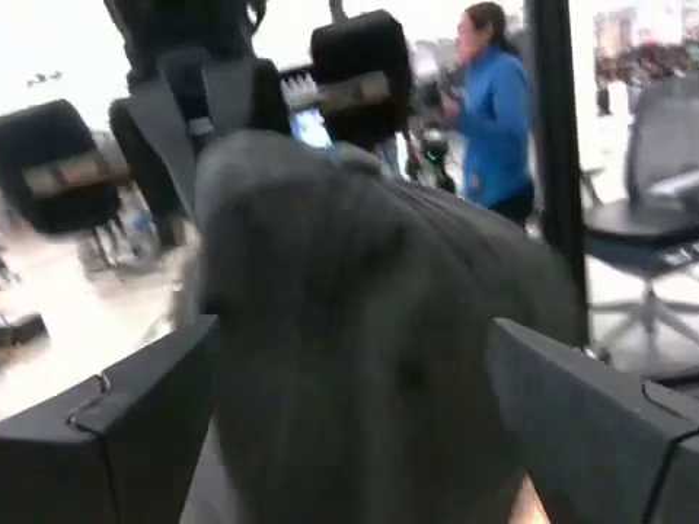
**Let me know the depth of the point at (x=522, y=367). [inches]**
3.7

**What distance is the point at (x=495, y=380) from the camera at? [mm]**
106

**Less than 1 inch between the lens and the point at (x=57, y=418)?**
nope

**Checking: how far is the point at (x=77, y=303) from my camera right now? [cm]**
431.9

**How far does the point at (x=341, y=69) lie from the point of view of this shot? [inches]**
8.8

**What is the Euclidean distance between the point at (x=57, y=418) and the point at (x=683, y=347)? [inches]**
98.2

